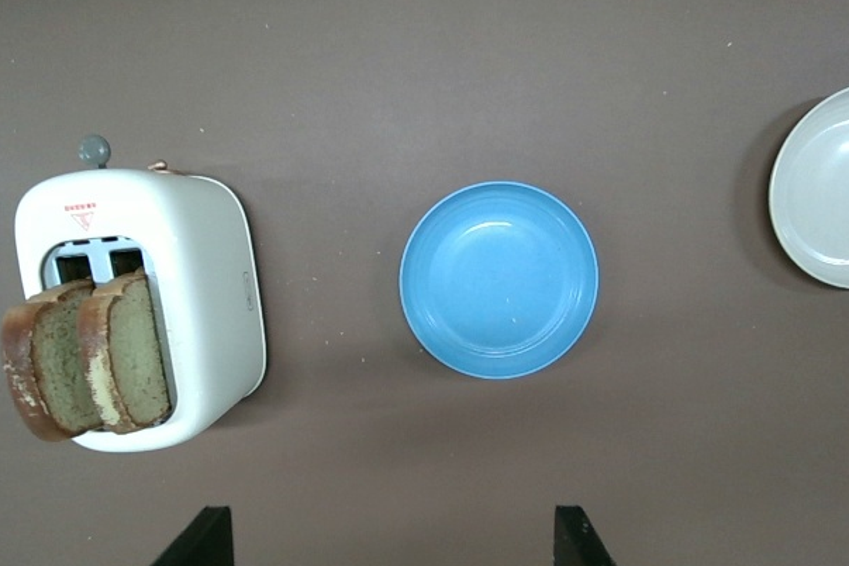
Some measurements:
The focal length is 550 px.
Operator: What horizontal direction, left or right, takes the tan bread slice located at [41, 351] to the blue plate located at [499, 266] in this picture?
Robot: right
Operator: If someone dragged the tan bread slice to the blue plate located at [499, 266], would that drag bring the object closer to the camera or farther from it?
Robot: farther
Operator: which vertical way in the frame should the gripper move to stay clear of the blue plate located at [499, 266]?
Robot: down
